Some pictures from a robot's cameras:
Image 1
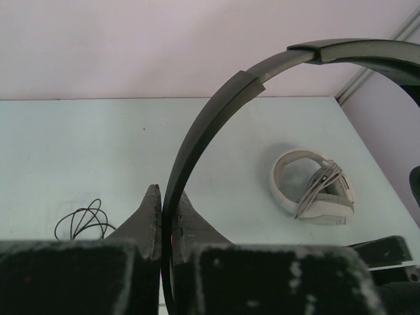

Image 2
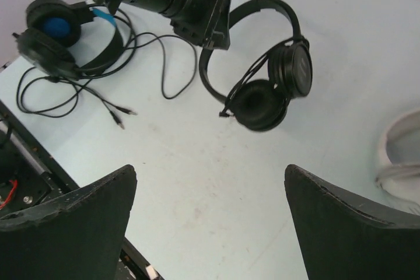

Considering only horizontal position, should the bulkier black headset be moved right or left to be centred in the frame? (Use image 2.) Right.
